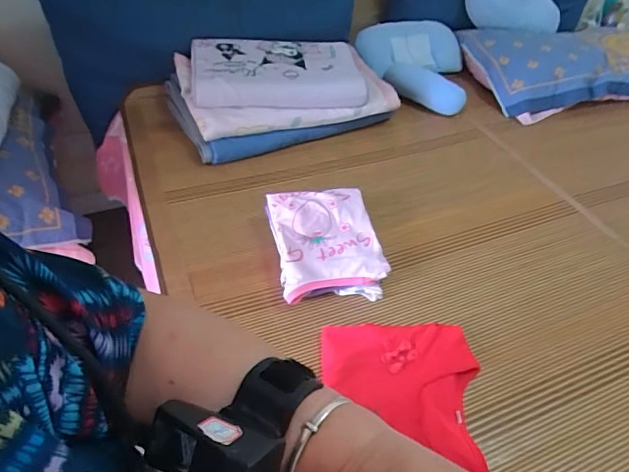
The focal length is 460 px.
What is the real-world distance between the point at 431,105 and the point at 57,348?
3.963 feet

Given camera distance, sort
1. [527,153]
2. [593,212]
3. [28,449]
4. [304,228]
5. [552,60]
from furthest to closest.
[552,60]
[527,153]
[593,212]
[304,228]
[28,449]

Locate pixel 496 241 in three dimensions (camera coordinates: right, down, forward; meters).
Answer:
(0.374, 0.012, 0.945)

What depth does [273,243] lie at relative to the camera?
0.881 m

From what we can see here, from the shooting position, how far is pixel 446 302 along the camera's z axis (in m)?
0.822

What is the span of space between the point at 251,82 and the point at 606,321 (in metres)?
0.886

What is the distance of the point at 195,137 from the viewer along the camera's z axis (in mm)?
1107

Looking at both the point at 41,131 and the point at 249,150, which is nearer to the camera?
the point at 249,150

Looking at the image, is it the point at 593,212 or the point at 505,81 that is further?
the point at 505,81

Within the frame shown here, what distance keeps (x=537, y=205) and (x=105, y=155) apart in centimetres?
115.9

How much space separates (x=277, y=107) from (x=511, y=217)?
0.588 m

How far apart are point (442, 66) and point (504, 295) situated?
92.2 centimetres

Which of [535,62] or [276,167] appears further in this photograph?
[535,62]

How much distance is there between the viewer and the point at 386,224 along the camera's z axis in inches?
38.07

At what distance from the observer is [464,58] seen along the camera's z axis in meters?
1.470

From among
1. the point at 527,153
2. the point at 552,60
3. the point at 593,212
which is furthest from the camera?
the point at 552,60

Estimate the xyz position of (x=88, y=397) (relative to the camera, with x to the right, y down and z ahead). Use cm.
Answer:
(-11.8, 8.4, 24.0)

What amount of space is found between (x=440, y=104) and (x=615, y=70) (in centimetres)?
56.6

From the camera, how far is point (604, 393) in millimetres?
706

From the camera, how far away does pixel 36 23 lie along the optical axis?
1.159m

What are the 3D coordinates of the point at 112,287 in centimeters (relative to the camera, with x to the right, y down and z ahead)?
(-12.2, 3.1, 27.9)

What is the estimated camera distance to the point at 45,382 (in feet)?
0.702

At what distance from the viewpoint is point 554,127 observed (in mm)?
1273
